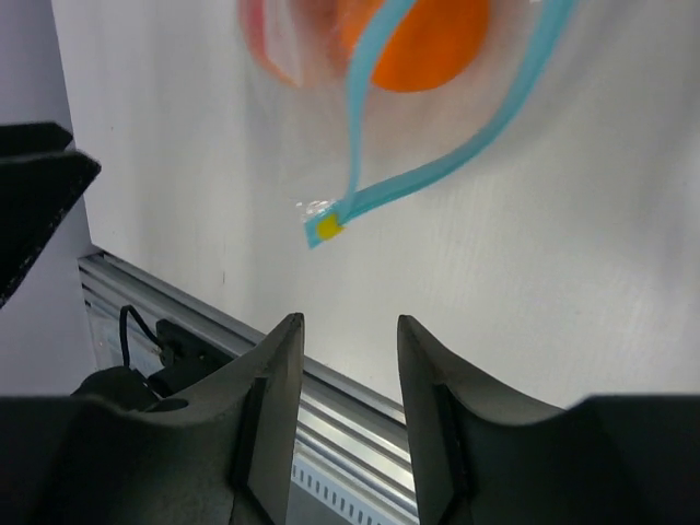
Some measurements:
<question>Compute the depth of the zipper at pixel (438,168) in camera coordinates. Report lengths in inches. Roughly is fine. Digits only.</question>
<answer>11</answer>
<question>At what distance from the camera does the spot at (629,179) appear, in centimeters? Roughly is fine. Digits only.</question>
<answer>22</answer>
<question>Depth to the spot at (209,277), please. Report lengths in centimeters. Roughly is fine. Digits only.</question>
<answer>45</answer>
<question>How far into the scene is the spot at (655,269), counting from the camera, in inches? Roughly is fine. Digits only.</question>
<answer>9</answer>
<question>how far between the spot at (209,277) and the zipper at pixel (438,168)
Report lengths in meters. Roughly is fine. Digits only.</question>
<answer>0.28</answer>
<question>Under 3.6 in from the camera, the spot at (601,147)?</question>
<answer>no</answer>
